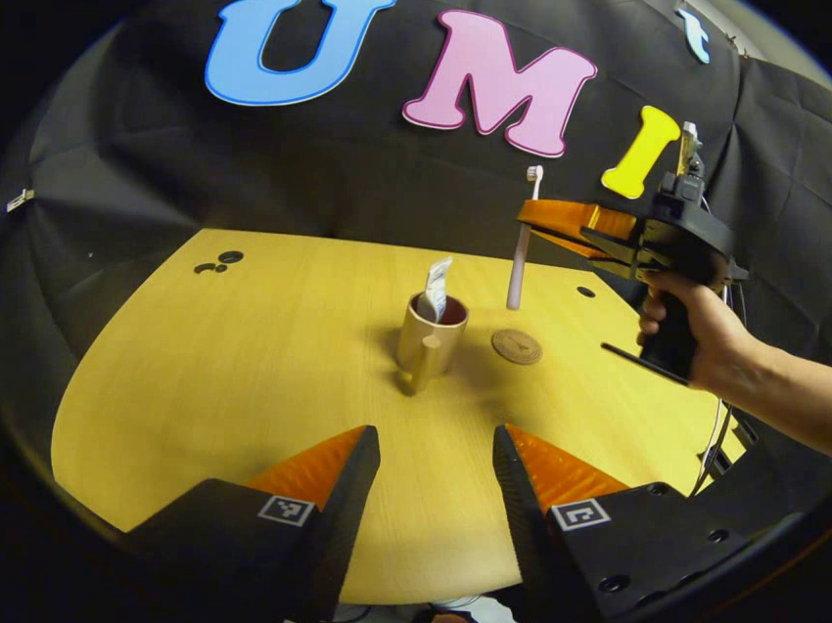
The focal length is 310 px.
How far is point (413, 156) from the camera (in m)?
0.563
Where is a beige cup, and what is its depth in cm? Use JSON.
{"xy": [428, 337], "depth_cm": 34.0}
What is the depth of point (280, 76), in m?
0.372
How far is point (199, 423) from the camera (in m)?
0.244
